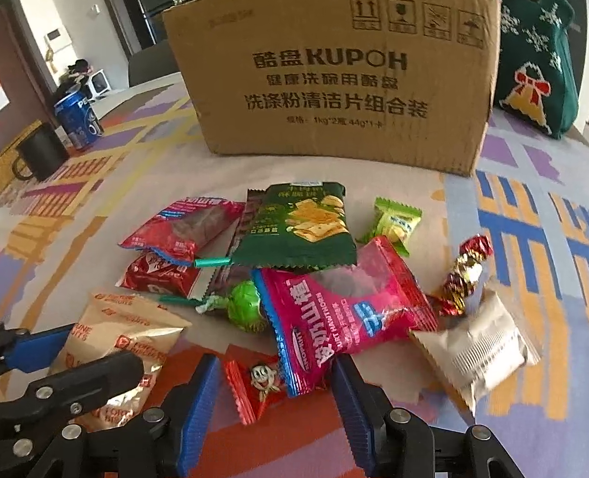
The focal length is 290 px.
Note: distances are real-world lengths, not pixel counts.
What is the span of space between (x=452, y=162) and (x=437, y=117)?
0.039 metres

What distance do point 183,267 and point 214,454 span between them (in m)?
0.099

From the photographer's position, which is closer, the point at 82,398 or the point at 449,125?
the point at 82,398

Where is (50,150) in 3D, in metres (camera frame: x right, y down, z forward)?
(-0.436, -0.187, 0.373)

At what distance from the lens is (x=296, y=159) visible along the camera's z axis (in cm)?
23.6

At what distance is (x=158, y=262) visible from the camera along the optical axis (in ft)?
0.512

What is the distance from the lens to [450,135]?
179 mm

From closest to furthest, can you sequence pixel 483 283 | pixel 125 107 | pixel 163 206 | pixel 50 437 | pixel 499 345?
pixel 50 437, pixel 499 345, pixel 483 283, pixel 163 206, pixel 125 107

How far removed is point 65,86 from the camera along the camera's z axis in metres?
1.408

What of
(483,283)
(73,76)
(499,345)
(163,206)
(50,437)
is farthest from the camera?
(73,76)

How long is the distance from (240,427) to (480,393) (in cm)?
10.4

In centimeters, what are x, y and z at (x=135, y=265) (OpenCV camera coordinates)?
(-9.6, 1.4, 15.7)

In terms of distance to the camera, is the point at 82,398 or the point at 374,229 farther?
the point at 374,229

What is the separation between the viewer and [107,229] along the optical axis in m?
0.220

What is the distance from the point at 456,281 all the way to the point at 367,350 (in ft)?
0.186

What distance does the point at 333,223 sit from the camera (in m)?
0.134

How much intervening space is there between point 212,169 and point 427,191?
0.180m

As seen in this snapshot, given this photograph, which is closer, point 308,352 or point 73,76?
point 308,352

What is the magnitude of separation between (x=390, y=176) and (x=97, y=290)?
0.765 feet

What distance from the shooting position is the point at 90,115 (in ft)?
1.272

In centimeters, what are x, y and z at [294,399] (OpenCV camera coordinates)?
(0.1, 7.0, 11.3)

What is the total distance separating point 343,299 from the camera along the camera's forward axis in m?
0.113

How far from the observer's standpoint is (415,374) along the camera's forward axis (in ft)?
0.373
